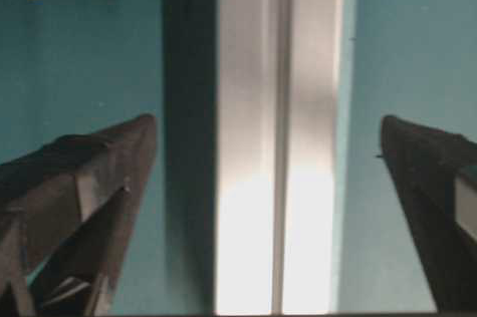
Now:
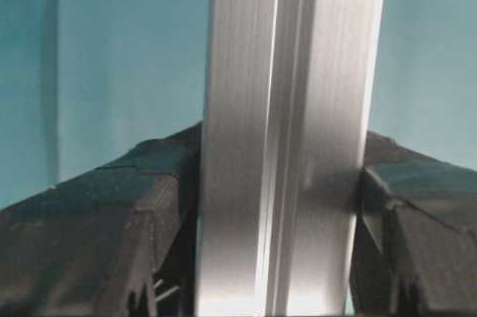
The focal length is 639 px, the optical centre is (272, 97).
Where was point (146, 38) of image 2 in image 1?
out of view
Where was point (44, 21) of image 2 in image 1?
out of view
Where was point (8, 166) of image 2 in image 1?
out of view
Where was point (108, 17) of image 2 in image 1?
out of view
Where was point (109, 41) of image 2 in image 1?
out of view
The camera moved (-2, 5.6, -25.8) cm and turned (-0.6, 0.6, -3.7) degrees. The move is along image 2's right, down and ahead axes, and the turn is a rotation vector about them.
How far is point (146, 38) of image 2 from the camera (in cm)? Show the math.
Same point in image 1: out of view, so can't triangulate
Estimated depth: about 45.8 cm
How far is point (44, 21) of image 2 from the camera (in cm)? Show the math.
Same point in image 1: out of view, so can't triangulate
Estimated depth: about 45.4 cm
